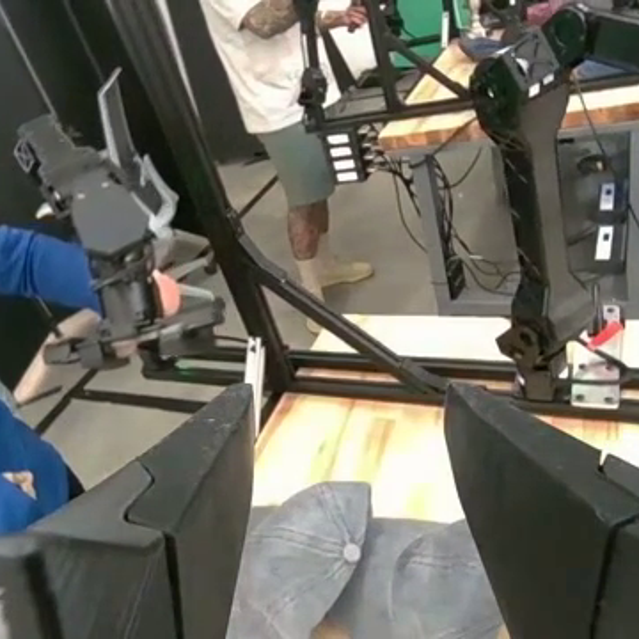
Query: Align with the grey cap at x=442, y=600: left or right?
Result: Right.
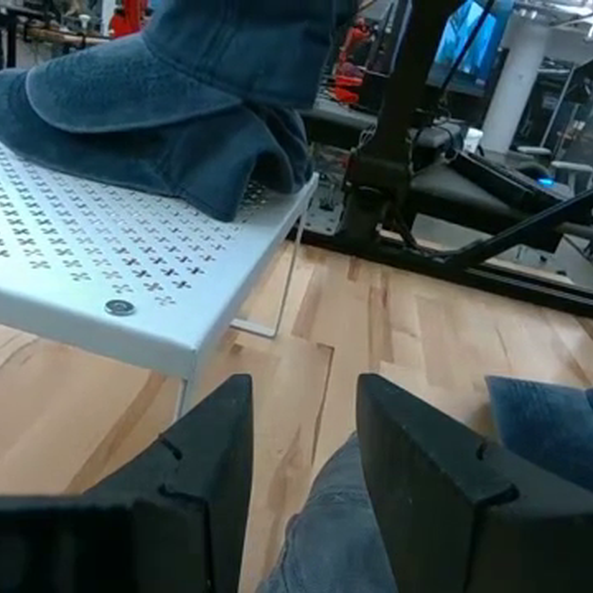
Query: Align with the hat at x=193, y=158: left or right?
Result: Left.
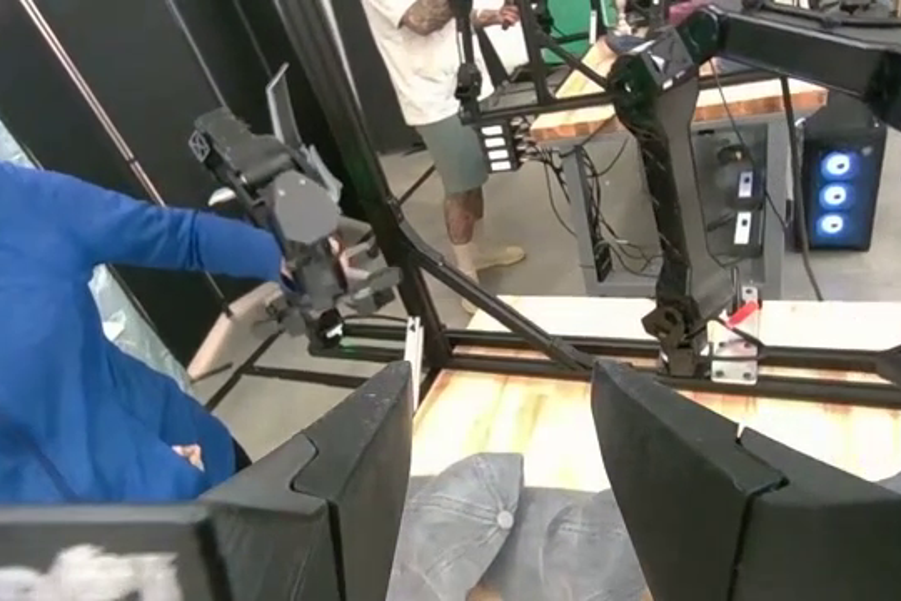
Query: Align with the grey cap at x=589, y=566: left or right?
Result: Right.
